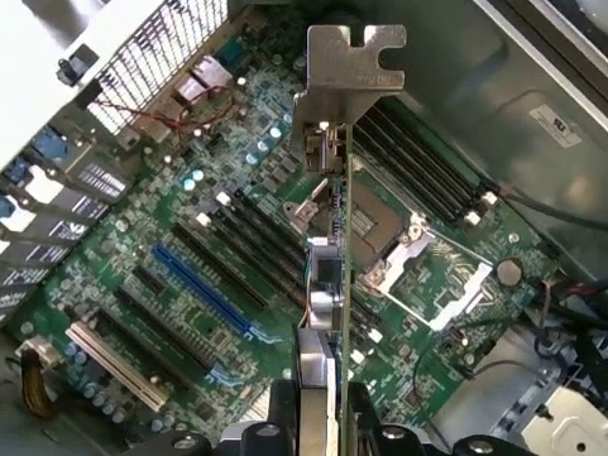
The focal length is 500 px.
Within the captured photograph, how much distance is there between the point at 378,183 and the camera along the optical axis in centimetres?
38.4

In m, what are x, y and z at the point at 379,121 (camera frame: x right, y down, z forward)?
(0.057, -0.080, 0.386)

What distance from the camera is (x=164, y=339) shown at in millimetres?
351

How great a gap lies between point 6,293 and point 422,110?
31.7 cm

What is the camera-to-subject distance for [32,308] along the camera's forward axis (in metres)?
0.347

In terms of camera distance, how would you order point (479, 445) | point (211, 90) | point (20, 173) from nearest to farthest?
point (479, 445)
point (20, 173)
point (211, 90)

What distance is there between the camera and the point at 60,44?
37.7cm

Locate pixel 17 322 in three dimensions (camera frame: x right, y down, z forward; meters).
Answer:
(-0.208, 0.068, 0.345)

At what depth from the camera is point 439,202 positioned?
387 millimetres

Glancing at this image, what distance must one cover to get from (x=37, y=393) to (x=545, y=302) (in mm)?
346

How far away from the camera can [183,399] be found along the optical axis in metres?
0.353

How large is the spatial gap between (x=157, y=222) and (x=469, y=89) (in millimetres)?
229

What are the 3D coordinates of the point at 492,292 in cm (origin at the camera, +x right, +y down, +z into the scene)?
(14.5, 5.0, 38.6)

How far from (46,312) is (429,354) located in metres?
0.286

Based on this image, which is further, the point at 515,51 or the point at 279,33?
the point at 279,33

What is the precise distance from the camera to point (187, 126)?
366 millimetres

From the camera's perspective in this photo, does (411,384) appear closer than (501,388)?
Yes

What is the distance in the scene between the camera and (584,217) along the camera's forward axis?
0.333 metres

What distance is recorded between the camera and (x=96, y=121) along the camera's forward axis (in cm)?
28.9

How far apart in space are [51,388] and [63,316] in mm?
53

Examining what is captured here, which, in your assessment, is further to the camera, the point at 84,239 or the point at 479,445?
the point at 84,239

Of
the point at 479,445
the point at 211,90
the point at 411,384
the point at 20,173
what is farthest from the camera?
the point at 411,384

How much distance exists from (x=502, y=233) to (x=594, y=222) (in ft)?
0.239
